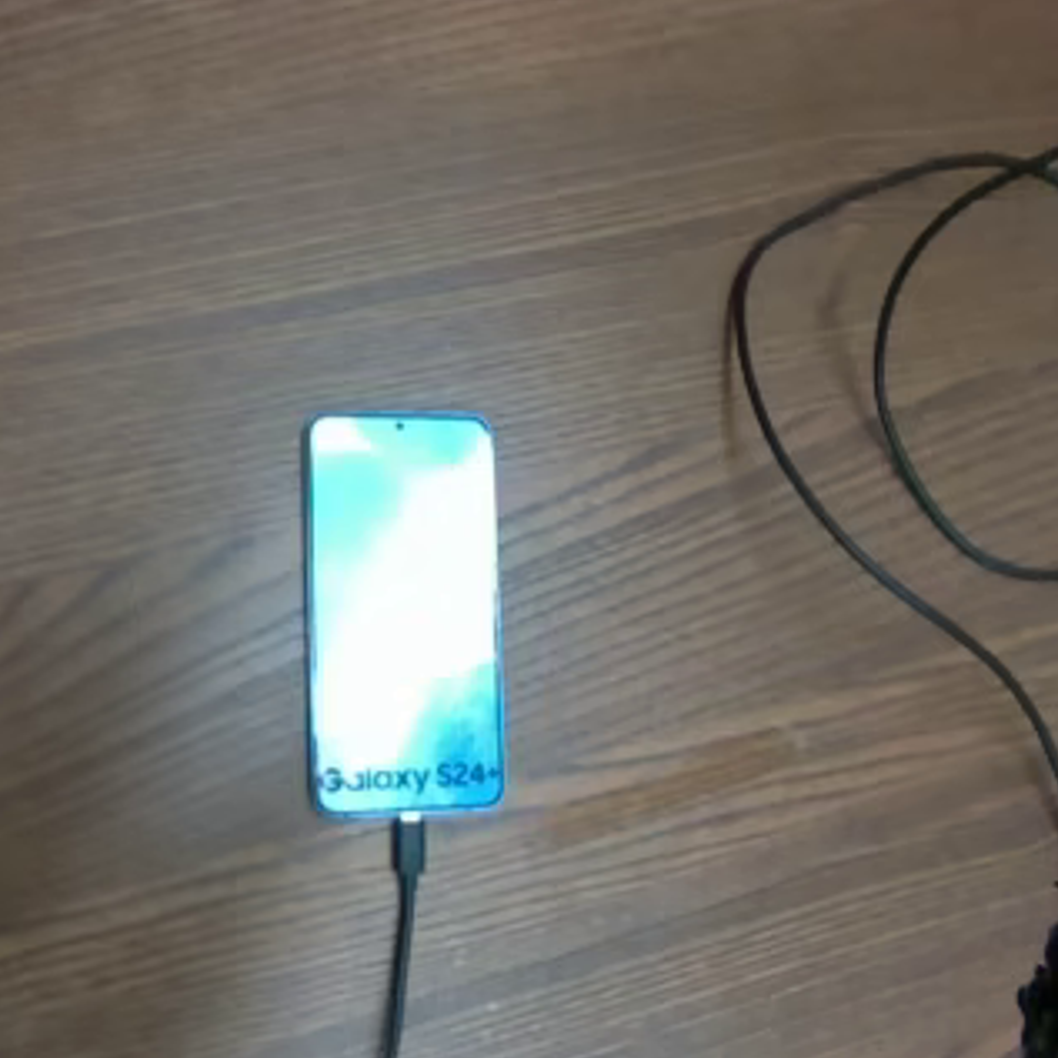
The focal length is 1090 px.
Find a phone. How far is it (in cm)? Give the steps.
Position in the image: (408, 739)
Endpoints: (403, 414), (408, 811)
Apparent size = √((408 - 403)² + (811 - 414)²) = 397 px
Actual size ≈ 15.7 cm
Depth = focal length · actual size / apparent size = 1090 · 15.7 / 397 = 43.1 cm
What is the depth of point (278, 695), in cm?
42.5
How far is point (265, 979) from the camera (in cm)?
41.2
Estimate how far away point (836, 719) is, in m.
0.47
